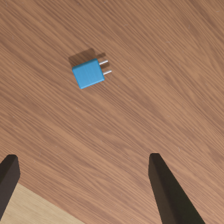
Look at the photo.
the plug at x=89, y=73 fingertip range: 25.5 cm
